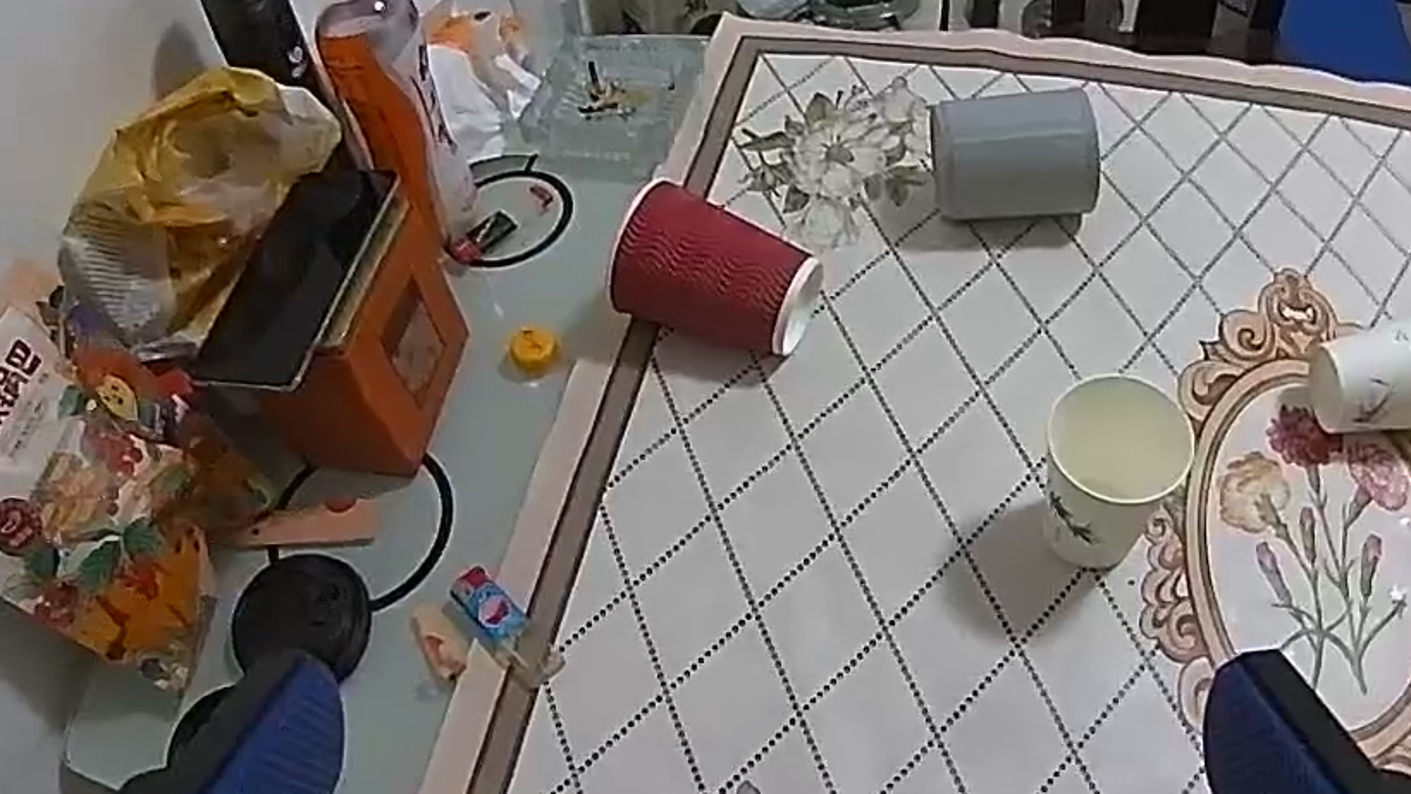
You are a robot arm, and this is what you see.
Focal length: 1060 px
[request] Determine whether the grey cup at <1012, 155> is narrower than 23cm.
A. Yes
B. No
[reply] A
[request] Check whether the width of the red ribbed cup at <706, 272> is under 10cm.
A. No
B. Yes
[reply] B
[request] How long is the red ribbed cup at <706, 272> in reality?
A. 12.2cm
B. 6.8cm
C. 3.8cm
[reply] A
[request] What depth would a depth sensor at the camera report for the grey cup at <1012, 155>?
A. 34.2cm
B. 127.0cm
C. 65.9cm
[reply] C
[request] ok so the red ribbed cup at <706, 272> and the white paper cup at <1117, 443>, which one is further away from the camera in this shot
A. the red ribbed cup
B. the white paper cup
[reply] A
